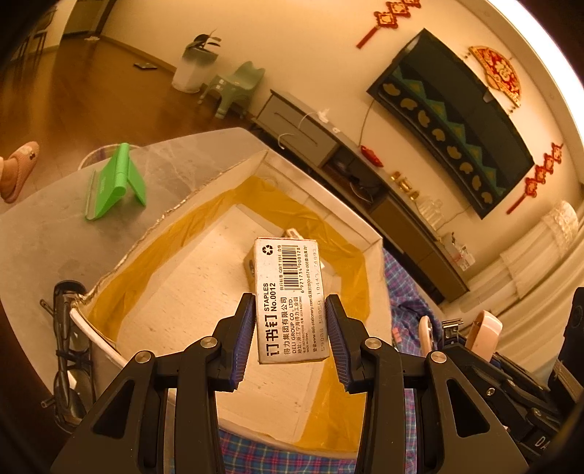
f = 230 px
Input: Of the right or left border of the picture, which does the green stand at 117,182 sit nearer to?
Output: left
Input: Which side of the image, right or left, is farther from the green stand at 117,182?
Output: right
